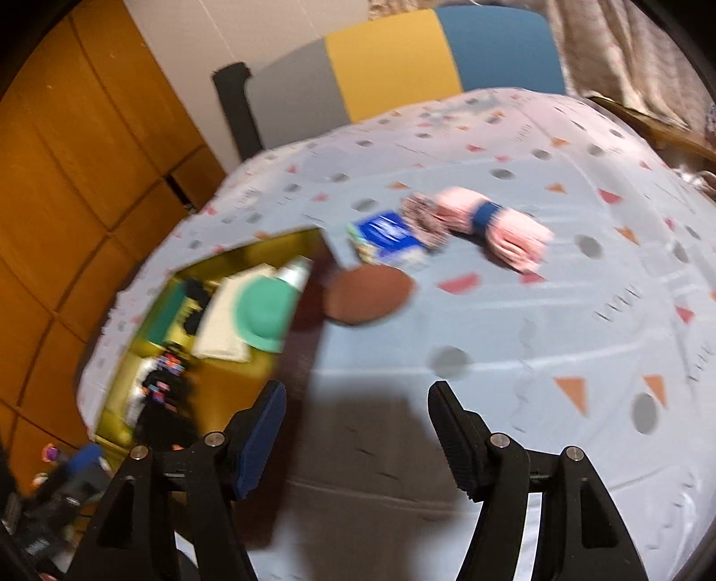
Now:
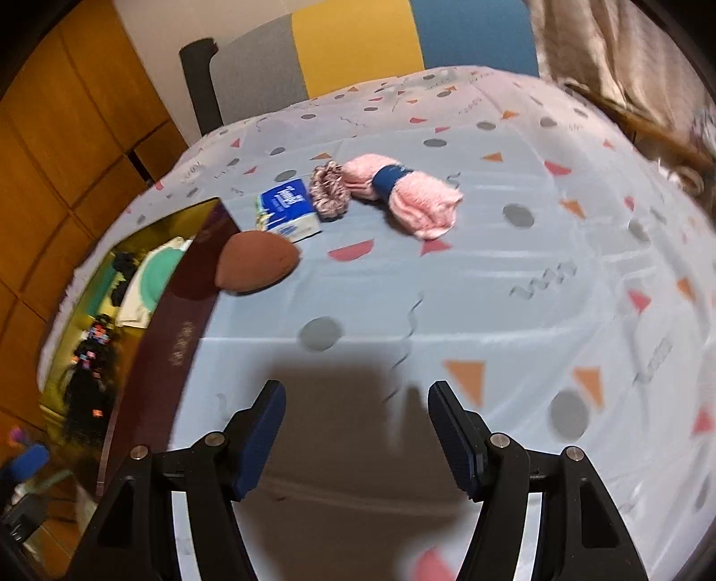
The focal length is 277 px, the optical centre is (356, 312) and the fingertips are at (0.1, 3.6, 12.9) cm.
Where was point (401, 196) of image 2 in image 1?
[501, 232]
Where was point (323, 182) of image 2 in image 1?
[414, 214]
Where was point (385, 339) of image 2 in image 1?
[505, 363]
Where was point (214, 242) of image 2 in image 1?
[319, 272]
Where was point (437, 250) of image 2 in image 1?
[535, 282]
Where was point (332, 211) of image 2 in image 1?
[433, 244]
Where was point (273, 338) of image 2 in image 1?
[401, 368]
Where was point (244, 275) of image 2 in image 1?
[368, 308]
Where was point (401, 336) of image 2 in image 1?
[519, 359]
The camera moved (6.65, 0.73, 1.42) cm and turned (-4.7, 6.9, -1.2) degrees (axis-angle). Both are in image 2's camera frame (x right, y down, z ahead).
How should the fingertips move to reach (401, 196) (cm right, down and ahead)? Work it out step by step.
Match in image 1: (501, 232)
Lens distortion: too large to triangulate
Estimated depth: about 20.2 cm
Right of the camera: about 3.6 cm
Down from the camera: about -9.1 cm
Offset = (right, down, depth) - fingertips = (3.6, -9.1, 20.2) - (0.1, 3.6, 12.9) = (3.5, -12.7, 7.3) cm
Between the fingers? no
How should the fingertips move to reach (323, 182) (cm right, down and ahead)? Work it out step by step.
Match in image 1: (414, 214)
Lens distortion: too large to triangulate
Estimated depth: about 26.6 cm
Right of the camera: about -3.4 cm
Down from the camera: about -13.7 cm
Offset = (right, down, depth) - fingertips = (-3.4, -13.7, 26.6) - (0.1, 3.6, 12.9) = (-3.5, -17.3, 13.7) cm
Between the fingers? no
